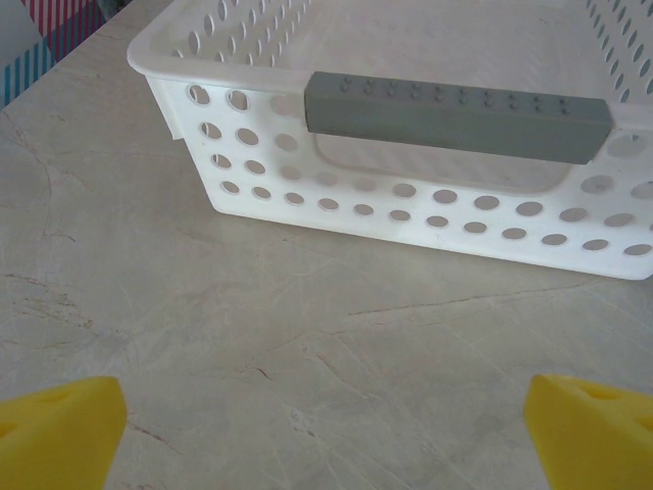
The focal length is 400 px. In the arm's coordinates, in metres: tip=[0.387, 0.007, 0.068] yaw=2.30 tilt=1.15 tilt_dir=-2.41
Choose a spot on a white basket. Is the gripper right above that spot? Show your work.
White basket: pixel (545, 213)
Where the gripper would land: (324, 451)
Offset right in the picture: about 0.078 m
Offset up in the picture: about 0.065 m
Picture right, in the arm's axes = (cos(yaw), sin(yaw)) = (cos(2.30), sin(2.30)) = (-0.666, 0.746)
Picture up, in the arm's axes = (-sin(yaw), cos(yaw)) = (-0.746, -0.666)
Move = offset right * picture right + offset up * picture up = 0.078 * (-0.666, 0.746) + 0.065 * (-0.746, -0.666) = (-0.100, 0.015) m
New position = tip + move = (0.387, 0.007) + (-0.100, 0.015) = (0.287, 0.022) m
Distance to move = sqrt((-0.100)^2 + 0.015^2) = 0.101 m
Lined up (within 0.02 m)? 0.101 >= 0.02, so no
